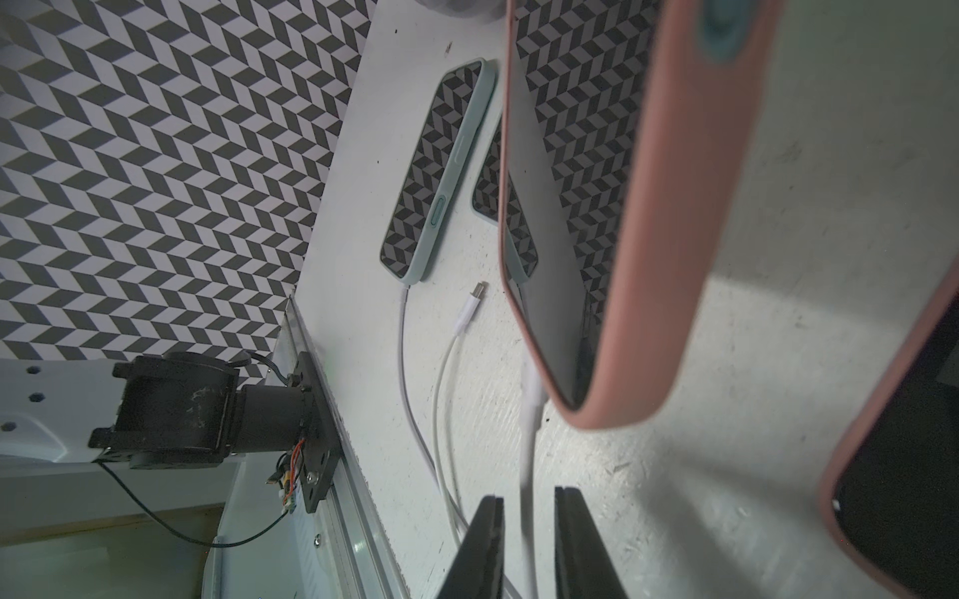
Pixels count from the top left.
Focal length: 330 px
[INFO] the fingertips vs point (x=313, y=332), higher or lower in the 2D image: Lower
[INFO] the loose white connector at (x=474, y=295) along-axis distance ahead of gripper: 111 millimeters
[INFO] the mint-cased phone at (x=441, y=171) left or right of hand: Left
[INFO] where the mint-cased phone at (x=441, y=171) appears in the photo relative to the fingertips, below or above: Above
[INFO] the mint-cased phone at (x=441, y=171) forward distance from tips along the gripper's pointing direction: 183 millimeters
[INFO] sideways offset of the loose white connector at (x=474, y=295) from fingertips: Left by 15 millimeters
